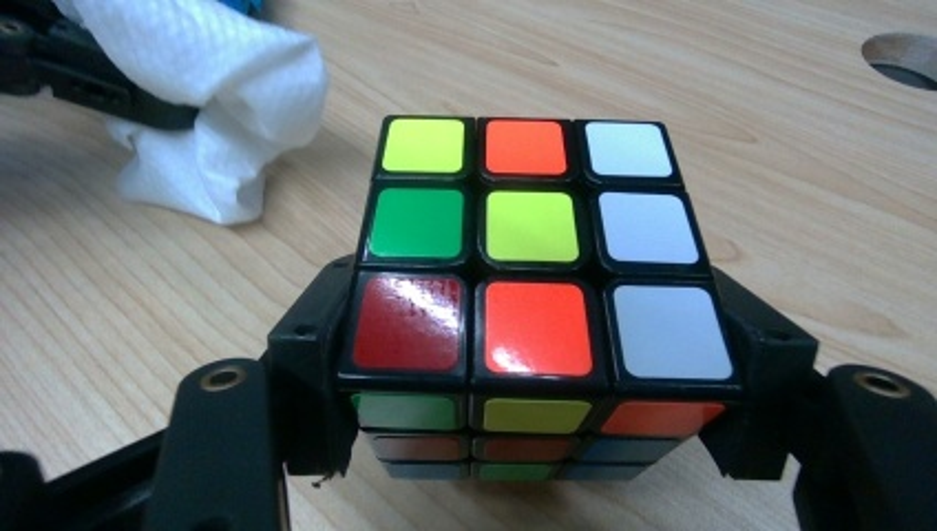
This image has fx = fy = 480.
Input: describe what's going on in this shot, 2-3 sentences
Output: A 3x3 puzzle cube with mixed-up colours is held between two black gripper fingers. Behind it on the left, a crumpled white cloth or tissue hangs around a black mechanical part. A round hole is visible in the tabletop at the upper right.
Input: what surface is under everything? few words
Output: light wood-grain tabletop
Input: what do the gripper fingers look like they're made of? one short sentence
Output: They look like black plastic with metal-lined holes.
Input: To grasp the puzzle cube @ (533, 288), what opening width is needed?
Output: The estimated width of the puzzle cube @ (533, 288) is 5.7cm.
